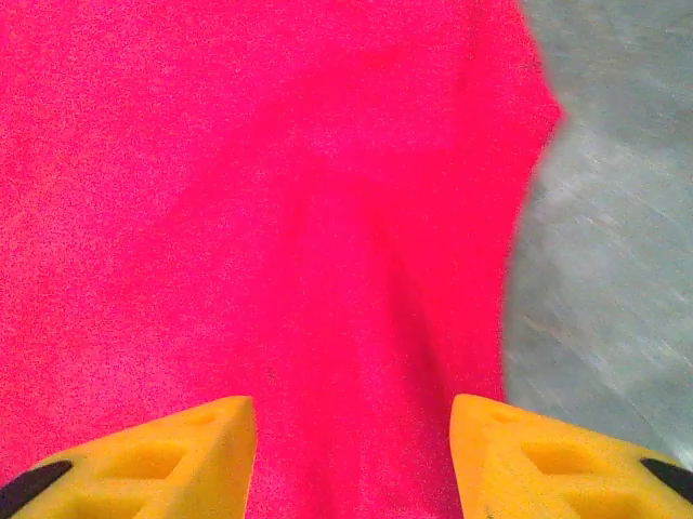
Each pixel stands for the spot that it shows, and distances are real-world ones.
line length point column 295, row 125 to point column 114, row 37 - 11.6 cm
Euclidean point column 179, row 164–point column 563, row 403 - 20.3 cm
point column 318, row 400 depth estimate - 20.0 cm
